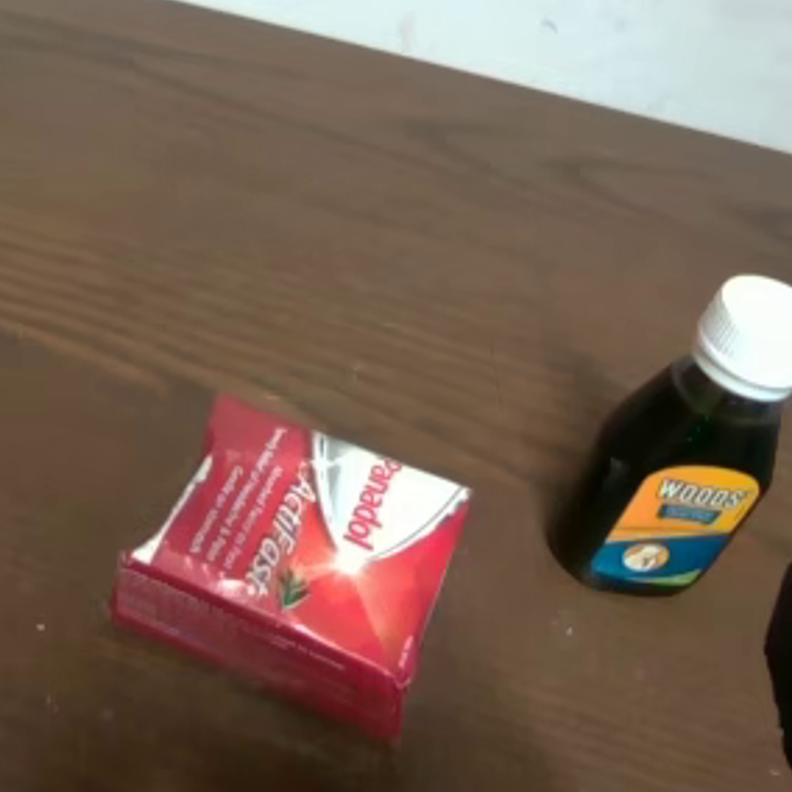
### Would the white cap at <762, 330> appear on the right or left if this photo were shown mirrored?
left

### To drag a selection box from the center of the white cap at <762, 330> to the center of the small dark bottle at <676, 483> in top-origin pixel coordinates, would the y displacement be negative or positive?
positive

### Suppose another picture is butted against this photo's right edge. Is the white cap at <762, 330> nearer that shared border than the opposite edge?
yes

